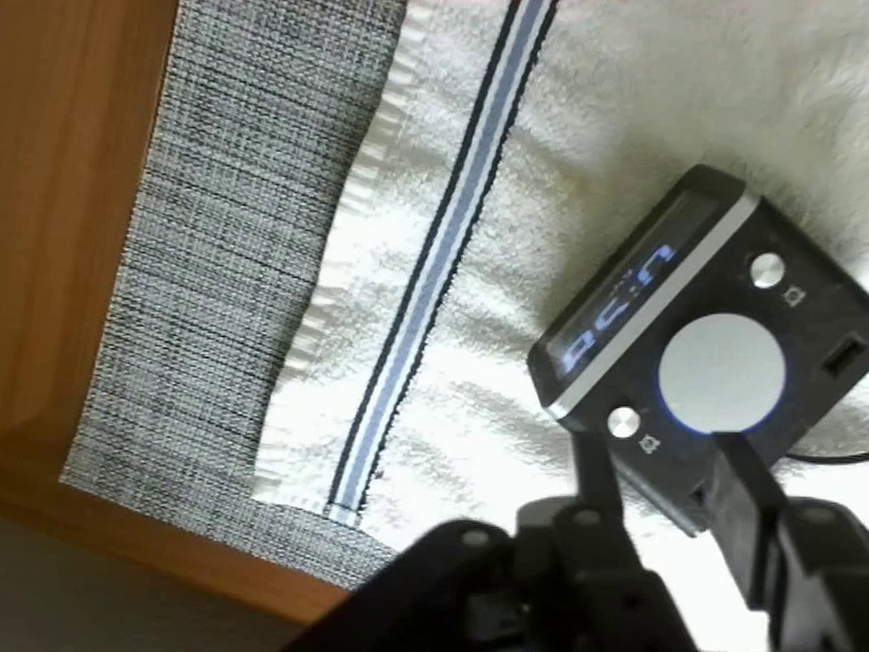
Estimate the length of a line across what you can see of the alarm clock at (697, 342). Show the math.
Actual size: about 9.6 cm
Endpoints: (607, 260), (800, 436)
Size in the image = sqrt((800 - 607)^2 + (436 - 260)^2) = 261 px
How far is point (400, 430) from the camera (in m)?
0.329
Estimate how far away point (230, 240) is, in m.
0.320
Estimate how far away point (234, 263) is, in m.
0.322
